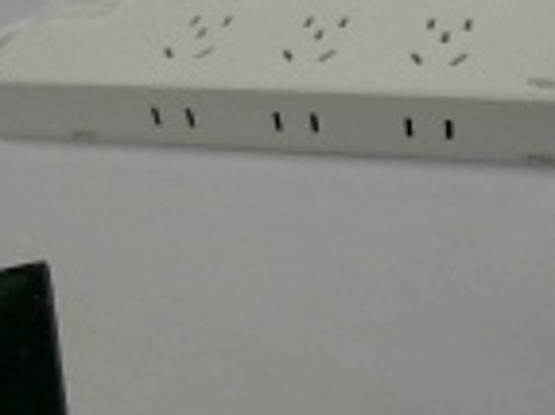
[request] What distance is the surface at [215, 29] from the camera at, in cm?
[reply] 30.9
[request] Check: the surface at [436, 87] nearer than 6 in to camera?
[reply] no
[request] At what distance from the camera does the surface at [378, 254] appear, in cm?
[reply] 23.6
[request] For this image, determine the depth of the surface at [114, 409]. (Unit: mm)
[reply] 211
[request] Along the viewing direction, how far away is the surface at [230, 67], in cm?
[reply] 28.4
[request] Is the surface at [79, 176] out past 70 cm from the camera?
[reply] no
